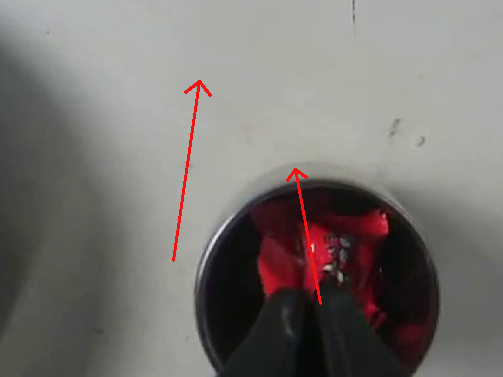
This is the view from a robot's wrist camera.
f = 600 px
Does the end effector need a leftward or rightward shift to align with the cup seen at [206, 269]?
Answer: left
